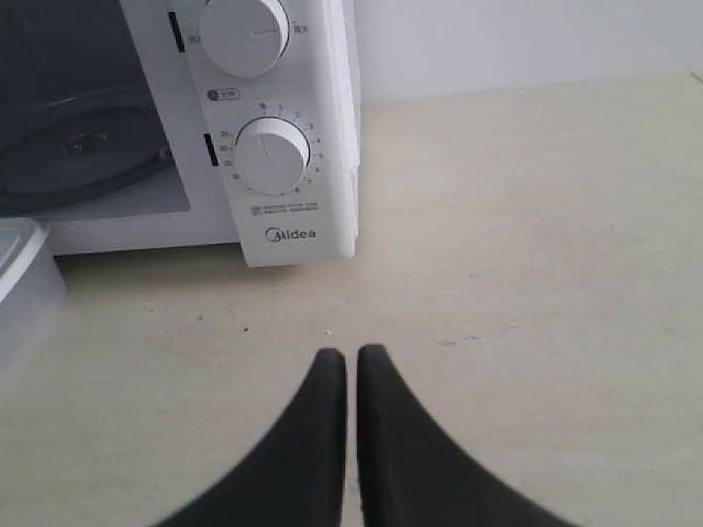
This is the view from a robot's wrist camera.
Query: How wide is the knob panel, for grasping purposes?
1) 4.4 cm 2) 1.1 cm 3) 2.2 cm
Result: 1)
